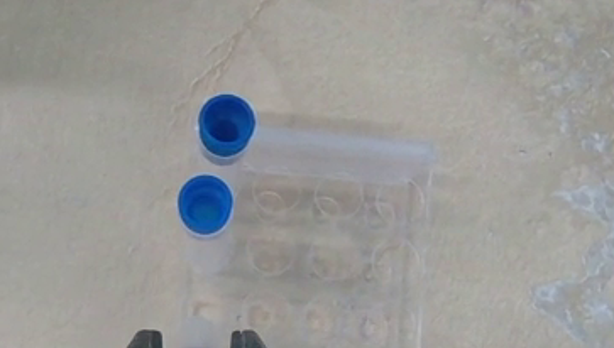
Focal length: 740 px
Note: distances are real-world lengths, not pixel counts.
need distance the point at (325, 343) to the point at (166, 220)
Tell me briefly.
Close to 2.7in.
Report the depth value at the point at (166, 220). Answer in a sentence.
The point at (166, 220) sits about 10.0in away.
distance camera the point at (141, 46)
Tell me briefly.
Roughly 10.5in.
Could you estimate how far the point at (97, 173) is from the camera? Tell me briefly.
Roughly 10.0in from the viewpoint.
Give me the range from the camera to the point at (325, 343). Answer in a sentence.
The point at (325, 343) sits about 9.9in away.
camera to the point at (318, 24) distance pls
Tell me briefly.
Approximately 11.0in.
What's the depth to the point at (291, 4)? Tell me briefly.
Approximately 11.0in.
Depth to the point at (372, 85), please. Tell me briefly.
Around 10.8in.
